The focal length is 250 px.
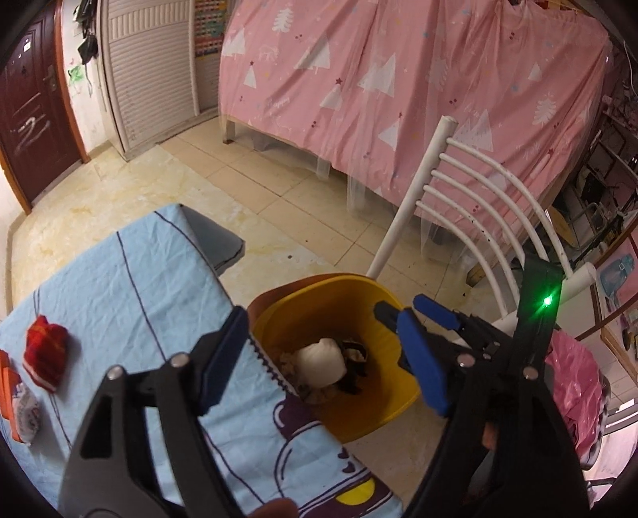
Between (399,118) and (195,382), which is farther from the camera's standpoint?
(399,118)

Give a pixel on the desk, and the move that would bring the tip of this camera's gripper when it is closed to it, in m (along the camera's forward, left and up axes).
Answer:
(120, 287), offset (0.053, 0.204, -0.001)

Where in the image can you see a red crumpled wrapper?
(45, 355)

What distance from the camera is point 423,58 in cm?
73.6

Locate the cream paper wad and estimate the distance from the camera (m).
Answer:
[322,367], 0.419 m

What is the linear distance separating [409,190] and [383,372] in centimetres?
35.3

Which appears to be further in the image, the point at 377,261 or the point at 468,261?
the point at 468,261

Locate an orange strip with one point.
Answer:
[8, 375]

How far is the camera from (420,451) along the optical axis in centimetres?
67.7

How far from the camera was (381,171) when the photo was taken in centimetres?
112.5

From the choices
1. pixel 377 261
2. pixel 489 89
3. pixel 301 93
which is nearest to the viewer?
pixel 377 261

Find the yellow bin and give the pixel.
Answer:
[359,414]

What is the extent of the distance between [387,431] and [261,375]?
0.864 m

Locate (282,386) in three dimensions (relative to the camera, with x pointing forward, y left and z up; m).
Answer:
(0.169, 0.032, -0.105)

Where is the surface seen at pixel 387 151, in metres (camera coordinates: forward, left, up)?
(1.053, -0.302, 0.468)

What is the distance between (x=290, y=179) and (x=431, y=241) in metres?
0.916

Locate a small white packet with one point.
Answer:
[25, 411]

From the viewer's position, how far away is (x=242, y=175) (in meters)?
1.474

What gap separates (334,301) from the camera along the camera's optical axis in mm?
397

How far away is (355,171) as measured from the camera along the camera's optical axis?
1.193 meters

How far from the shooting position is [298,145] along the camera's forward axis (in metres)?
1.296

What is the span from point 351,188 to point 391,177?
0.792 ft

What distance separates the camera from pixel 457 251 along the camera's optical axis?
1.269 m
